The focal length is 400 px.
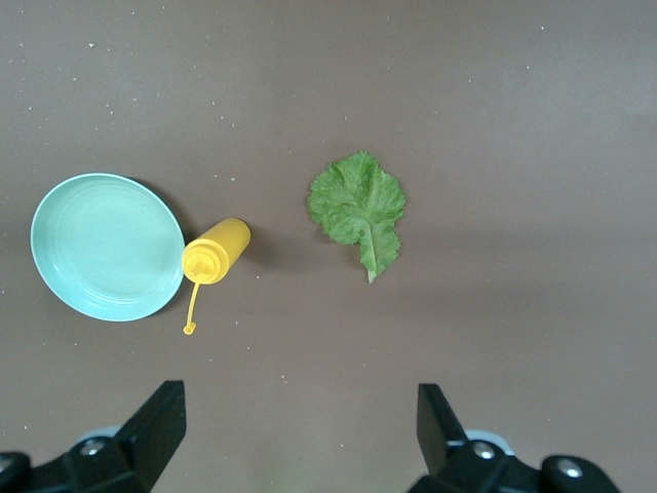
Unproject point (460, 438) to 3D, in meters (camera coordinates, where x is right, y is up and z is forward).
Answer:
(0.037, -0.055, 0.114)

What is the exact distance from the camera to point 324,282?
553mm

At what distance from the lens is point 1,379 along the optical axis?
1.911ft

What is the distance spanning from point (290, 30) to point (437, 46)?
18.0cm

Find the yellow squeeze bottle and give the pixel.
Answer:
[214,254]

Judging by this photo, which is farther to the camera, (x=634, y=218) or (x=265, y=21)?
(x=634, y=218)

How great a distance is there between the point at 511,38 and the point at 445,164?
167mm

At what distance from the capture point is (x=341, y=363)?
0.584 meters

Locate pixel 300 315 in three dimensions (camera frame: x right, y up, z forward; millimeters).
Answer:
(-44, -96, 565)

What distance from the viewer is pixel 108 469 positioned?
0.097 m

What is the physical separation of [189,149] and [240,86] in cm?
10.2

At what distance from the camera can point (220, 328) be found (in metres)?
0.568

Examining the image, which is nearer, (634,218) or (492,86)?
(492,86)

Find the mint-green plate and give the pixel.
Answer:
(104,248)

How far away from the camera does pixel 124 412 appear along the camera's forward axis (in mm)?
600

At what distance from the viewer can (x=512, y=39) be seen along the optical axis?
18.85 inches

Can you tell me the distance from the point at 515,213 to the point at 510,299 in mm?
124

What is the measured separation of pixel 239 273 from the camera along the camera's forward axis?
548 mm

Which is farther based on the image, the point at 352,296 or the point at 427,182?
the point at 352,296

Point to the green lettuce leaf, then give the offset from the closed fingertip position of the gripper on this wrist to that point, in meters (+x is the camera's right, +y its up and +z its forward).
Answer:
(359,209), offset (0.048, 0.111, 0.355)
